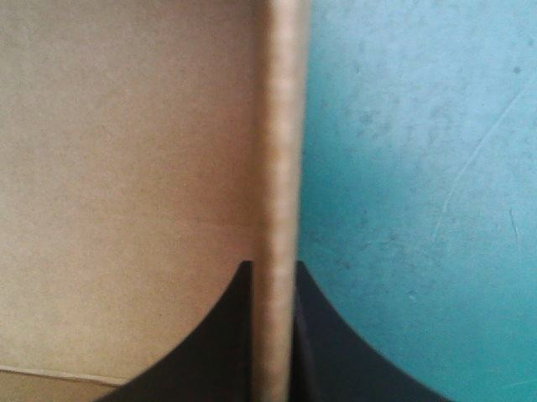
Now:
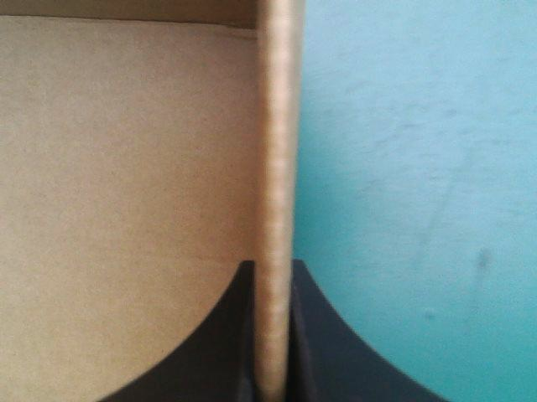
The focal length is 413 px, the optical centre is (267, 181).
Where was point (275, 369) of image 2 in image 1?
moved
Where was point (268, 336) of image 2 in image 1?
moved
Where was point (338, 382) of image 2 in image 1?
on the gripper
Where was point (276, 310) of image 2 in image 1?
moved
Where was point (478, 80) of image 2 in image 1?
out of view
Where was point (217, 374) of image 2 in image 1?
on the gripper
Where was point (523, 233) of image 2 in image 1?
out of view
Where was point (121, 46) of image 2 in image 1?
out of view
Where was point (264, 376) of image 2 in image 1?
moved
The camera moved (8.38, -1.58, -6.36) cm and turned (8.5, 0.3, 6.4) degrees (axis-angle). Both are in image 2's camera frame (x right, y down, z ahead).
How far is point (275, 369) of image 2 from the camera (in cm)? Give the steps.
In image 1: it moved, so can't triangulate
Depth: about 8.6 cm
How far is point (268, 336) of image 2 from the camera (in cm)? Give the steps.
In image 1: it moved, so can't triangulate
Depth: about 8.6 cm
